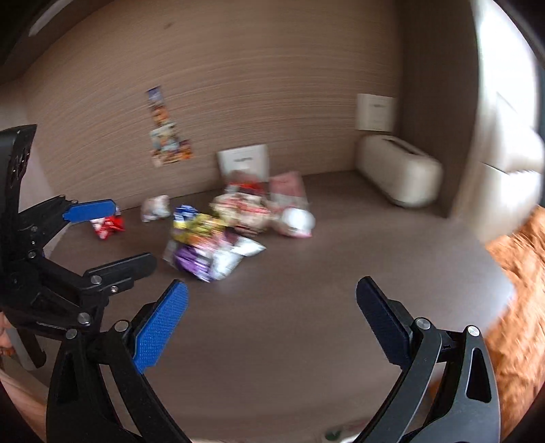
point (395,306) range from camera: 3 inches.
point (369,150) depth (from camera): 15 inches.
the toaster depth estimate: 12 inches.
